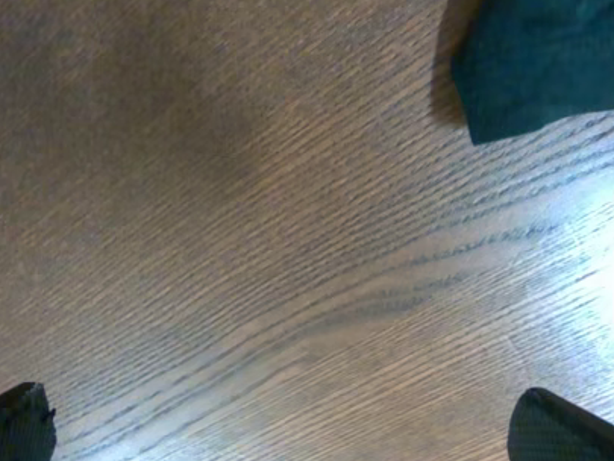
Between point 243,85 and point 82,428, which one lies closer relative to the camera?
point 243,85

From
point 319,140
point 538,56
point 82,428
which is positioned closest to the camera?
point 538,56

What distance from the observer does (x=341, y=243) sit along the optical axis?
177 millimetres

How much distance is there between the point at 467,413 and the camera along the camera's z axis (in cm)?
19.6

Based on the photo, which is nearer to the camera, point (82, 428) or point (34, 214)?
point (34, 214)

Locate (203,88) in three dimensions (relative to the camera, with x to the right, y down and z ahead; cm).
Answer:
(-3.5, -4.7, 16.3)

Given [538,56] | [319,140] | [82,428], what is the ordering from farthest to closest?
[82,428] > [319,140] > [538,56]

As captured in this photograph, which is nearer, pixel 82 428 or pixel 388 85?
pixel 388 85

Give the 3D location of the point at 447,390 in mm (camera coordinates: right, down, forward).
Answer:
(54, 62, 193)

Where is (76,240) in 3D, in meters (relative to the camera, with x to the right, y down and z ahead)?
(-0.088, 0.004, 0.183)

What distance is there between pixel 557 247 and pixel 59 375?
0.201 metres

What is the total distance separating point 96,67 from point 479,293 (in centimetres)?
15.5

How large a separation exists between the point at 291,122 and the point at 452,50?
0.055 m

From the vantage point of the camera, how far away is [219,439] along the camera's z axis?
0.208 metres

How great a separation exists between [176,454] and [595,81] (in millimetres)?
211

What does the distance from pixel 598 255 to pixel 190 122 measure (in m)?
0.147

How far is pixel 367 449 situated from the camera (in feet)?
0.671

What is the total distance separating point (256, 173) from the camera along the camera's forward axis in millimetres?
171

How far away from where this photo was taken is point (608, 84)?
0.151 m

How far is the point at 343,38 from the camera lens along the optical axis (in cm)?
15.6

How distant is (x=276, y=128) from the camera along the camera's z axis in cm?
16.6

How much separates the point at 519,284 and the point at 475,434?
0.217 feet

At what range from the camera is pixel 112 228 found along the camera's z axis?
0.592 ft
